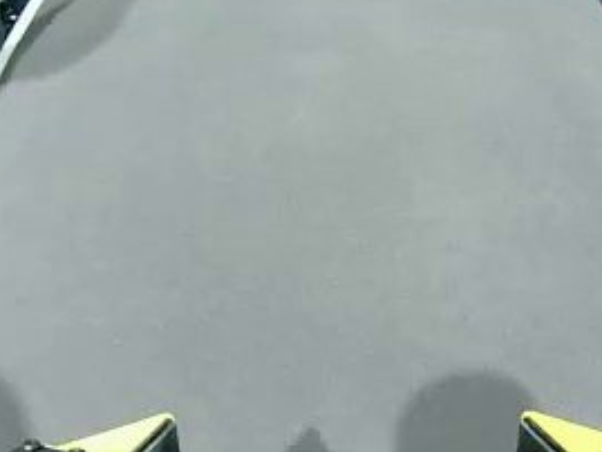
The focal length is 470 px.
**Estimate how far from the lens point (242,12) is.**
387 millimeters.

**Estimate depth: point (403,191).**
269 millimeters.

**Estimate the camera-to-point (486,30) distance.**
334 millimeters.

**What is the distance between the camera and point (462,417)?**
201 millimeters.

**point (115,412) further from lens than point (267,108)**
No.

